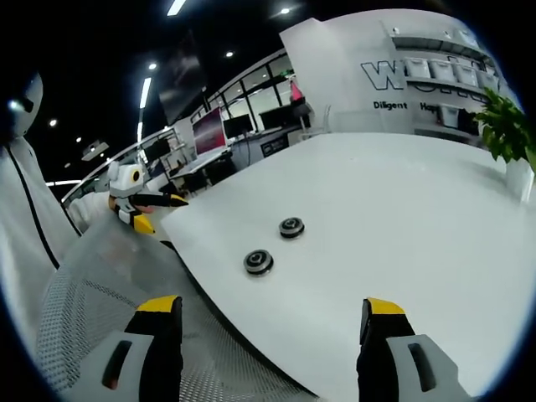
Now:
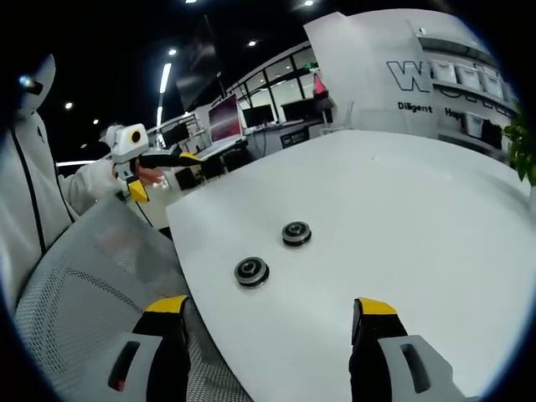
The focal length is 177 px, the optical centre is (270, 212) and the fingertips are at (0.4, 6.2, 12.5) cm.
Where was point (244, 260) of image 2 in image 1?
[251, 253]
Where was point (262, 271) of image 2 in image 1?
[268, 261]
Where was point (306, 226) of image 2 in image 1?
[300, 220]
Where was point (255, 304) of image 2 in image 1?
[265, 289]
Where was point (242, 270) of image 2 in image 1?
[250, 261]
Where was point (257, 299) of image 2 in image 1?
[266, 286]
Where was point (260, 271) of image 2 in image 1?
[265, 261]
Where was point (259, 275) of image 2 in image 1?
[265, 264]
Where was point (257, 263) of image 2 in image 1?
[263, 254]
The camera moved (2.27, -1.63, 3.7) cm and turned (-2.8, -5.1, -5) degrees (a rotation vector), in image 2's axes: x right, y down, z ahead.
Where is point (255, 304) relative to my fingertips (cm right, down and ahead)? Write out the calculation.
In image 1: (265, 289)
Lens distortion: too large to triangulate
Depth: about 18.7 cm
Right of the camera: about -1.8 cm
Down from the camera: about 10.7 cm
From the fingertips = (right, down, depth) - fingertips = (-1.8, 10.7, 18.7) - (0.4, 6.2, 12.5) = (-2.2, 4.5, 6.2) cm
Between the fingers? no
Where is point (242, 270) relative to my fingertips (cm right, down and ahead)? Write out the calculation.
In image 1: (250, 261)
Lens distortion: small
With the camera's turn undone = (250, 261) rotated by (2.8, 5.1, 5) degrees = (262, 250)
Parallax in x = 262 - 242 = 20 px
Pixels from centre = 262 - 270 = -8 px
Depth = (focal length * move right - pixels from centre * move ahead) / parallax = (177 * 2.27 - (-8) * 3.7) / 20 = (401.79 - (-29.6)) / 20 = 431.39 / 20 = 21.6 cm
Right of the camera: about -3.5 cm
Down from the camera: about 7.4 cm
From the fingertips = (right, down, depth) - fingertips = (-3.5, 7.4, 21.6) - (0.4, 6.2, 12.5) = (-3.9, 1.2, 9.1) cm
Between the fingers? no
